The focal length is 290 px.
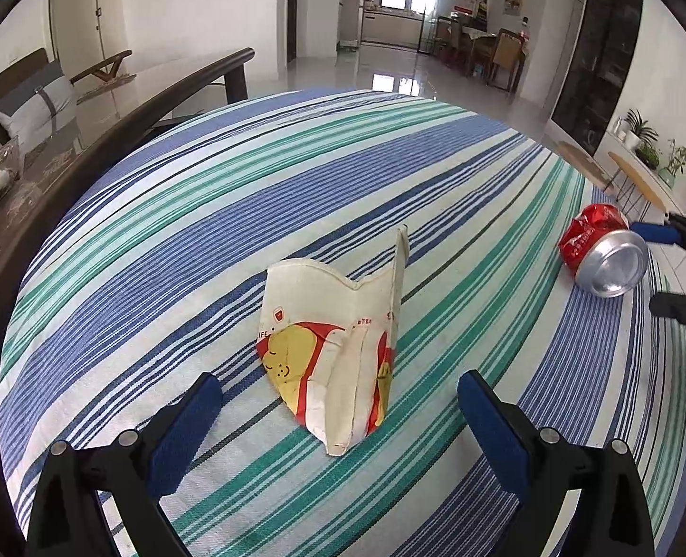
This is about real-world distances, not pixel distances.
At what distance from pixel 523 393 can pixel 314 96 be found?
0.410 m

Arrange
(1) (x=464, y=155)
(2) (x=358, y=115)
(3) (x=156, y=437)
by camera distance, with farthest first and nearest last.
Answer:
(2) (x=358, y=115) > (1) (x=464, y=155) > (3) (x=156, y=437)

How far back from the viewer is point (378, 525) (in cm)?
7.9

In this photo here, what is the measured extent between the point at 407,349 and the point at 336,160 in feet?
0.546

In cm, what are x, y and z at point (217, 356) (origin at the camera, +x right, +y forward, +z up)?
(-5.7, 11.9, -3.5)

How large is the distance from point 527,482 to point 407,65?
4051 mm

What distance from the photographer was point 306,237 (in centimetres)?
16.8

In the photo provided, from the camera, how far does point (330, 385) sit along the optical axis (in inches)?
4.04

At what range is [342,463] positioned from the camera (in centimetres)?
9.5

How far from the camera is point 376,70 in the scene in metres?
2.514

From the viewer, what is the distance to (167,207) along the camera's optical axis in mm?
183

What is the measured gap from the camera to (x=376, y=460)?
96mm

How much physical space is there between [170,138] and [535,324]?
383 mm

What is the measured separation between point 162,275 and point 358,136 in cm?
21.6

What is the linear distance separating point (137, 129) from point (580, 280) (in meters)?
0.498

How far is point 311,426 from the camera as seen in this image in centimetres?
9.8

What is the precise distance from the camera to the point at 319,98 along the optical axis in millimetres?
340

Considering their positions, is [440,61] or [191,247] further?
[440,61]

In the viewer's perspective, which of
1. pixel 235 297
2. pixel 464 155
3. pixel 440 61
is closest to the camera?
pixel 235 297

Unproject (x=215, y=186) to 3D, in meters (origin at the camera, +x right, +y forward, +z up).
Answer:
(-0.096, 0.198, 0.071)

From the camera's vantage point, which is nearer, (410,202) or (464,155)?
(410,202)

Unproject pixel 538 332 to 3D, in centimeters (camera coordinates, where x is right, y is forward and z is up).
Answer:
(11.2, 13.6, -2.9)

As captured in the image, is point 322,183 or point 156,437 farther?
point 322,183
